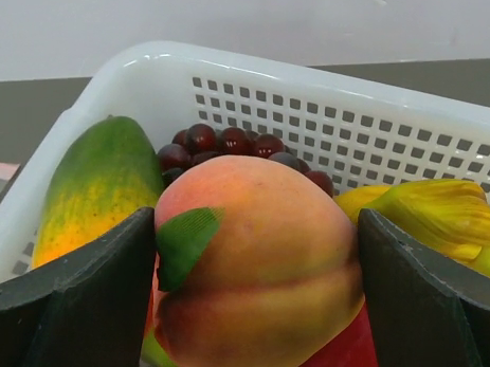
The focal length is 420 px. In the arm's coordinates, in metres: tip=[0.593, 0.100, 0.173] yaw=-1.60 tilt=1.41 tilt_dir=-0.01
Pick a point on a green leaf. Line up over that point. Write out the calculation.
Green leaf: pixel (184, 236)
Spot straight below the gripper: (260, 217)
Error right in the image ≈ -0.017 m
Error up in the image ≈ -0.019 m
Image right, in the arm's axes = (cos(yaw), sin(yaw)) = (cos(-1.60), sin(-1.60)) = (-0.029, -1.000)
Image up, in the arm's axes = (-sin(yaw), cos(yaw)) = (1.000, -0.029)
Move = error right * image right + error up * image up = -0.017 * (-0.029, -1.000) + (-0.019) * (1.000, -0.029) = (-0.019, 0.018) m
Target = tip + move = (0.593, 0.100) + (-0.019, 0.018) = (0.574, 0.118) m
Distance to move = sqrt((-0.019)^2 + 0.018^2) = 0.026 m
Lined up before the move (within 0.02 m)? 0.026 >= 0.02, so no
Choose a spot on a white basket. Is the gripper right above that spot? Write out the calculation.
White basket: pixel (363, 131)
Spot straight below the gripper: (260, 217)
Error right in the image ≈ 0.051 m
Error up in the image ≈ 0.077 m
Image right, in the arm's axes = (cos(yaw), sin(yaw)) = (cos(-1.60), sin(-1.60)) = (-0.029, -1.000)
Image up, in the arm's axes = (-sin(yaw), cos(yaw)) = (1.000, -0.029)
Move = error right * image right + error up * image up = 0.051 * (-0.029, -1.000) + 0.077 * (1.000, -0.029) = (0.076, -0.053) m
Target = tip + move = (0.593, 0.100) + (0.076, -0.053) = (0.669, 0.047) m
Distance to move = sqrt(0.076^2 + (-0.053)^2) = 0.093 m
Lined up (within 0.02 m)? 0.093 >= 0.02, so no
